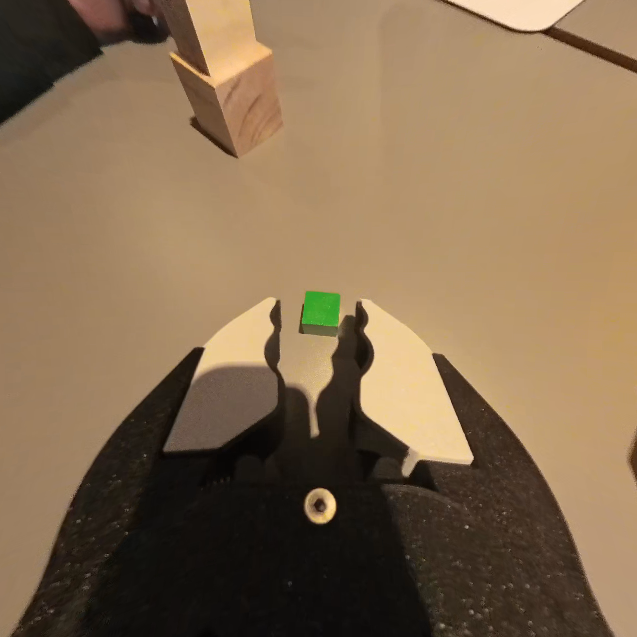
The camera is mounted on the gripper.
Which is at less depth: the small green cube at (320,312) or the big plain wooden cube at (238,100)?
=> the small green cube
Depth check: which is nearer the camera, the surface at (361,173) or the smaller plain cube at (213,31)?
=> the smaller plain cube at (213,31)
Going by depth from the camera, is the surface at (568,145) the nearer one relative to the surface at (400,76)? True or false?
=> true
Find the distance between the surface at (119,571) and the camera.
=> around 4.1 cm
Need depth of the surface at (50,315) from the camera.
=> around 17.2 cm
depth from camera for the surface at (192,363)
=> around 8.4 cm
